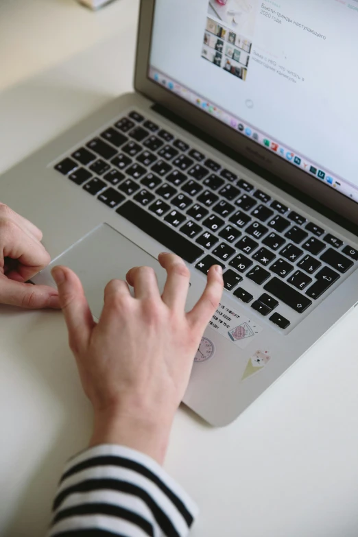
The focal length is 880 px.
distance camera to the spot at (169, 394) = 0.617 metres
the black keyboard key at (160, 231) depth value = 0.743 metres
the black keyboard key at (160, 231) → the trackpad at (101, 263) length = 0.058 metres
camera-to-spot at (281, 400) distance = 0.660 metres
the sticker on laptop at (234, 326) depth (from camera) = 0.683 metres
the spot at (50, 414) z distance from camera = 0.641 metres
